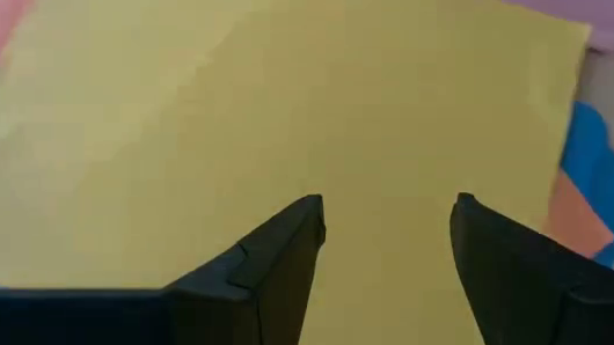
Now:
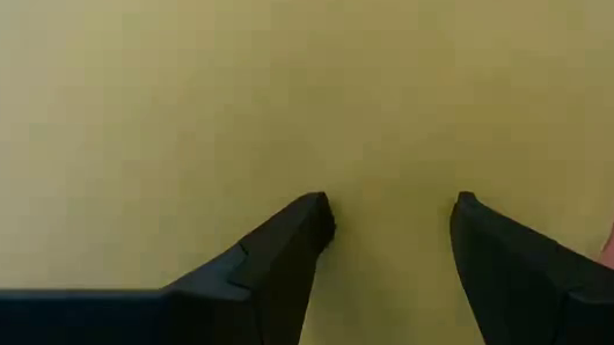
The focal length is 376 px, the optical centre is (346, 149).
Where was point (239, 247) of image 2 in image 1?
on the gripper
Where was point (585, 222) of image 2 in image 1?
hidden
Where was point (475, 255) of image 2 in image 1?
on the gripper
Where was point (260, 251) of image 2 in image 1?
on the gripper
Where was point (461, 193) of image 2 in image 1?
on the gripper
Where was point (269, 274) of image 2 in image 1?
on the gripper
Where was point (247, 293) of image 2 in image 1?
on the gripper
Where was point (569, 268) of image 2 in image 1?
on the gripper
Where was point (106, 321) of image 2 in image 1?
on the gripper
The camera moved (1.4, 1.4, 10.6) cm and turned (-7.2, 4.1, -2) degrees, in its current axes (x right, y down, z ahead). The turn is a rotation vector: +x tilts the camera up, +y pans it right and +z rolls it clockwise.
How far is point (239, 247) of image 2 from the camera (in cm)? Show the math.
In image 1: it moves with the camera, so can't triangulate
Depth by eye ≈ 7.2 cm
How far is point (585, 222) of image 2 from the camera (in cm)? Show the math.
In image 1: hidden, so can't triangulate
Depth by eye ≈ 11.1 cm
